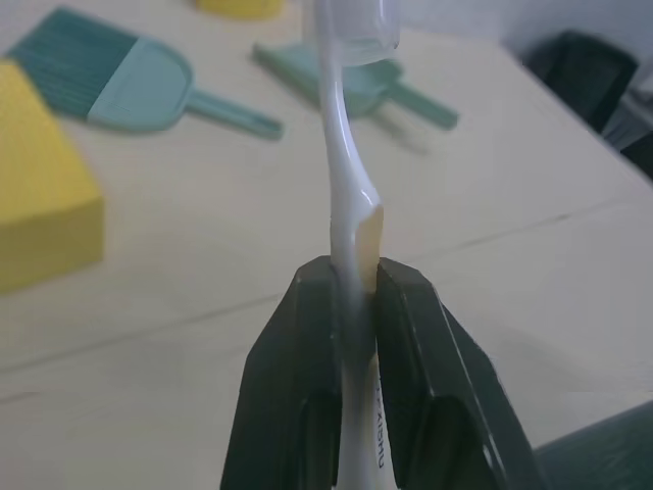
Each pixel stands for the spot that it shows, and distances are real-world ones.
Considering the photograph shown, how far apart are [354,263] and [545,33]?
941 millimetres

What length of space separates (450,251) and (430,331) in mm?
296

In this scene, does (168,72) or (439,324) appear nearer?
(439,324)

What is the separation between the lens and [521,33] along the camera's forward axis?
30.83 inches

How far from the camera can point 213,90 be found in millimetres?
375

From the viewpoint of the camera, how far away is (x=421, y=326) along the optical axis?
6.5 cm

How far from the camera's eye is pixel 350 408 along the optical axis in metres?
0.09

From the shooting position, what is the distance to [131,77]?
0.34m

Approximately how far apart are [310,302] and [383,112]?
0.41 m

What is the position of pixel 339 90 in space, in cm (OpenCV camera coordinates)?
(0.3, -3.9, 10.1)

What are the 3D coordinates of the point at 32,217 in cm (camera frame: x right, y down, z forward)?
(-14.3, -1.4, 19.4)

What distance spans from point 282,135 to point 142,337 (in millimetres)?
218

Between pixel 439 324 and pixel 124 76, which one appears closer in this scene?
pixel 439 324

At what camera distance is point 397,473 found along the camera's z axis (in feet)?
0.22

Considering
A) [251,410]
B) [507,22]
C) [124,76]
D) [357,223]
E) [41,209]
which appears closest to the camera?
[251,410]

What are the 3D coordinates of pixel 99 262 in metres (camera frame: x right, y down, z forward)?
(-0.136, 0.010, 0.239)

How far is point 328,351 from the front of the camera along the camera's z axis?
0.198ft

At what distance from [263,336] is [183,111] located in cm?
32.3

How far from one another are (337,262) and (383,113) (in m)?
0.39

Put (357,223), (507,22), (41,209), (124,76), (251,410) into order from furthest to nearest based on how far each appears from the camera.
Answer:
(507,22) → (124,76) → (41,209) → (357,223) → (251,410)

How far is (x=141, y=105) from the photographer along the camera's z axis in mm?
327

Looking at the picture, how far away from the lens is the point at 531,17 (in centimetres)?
76.5
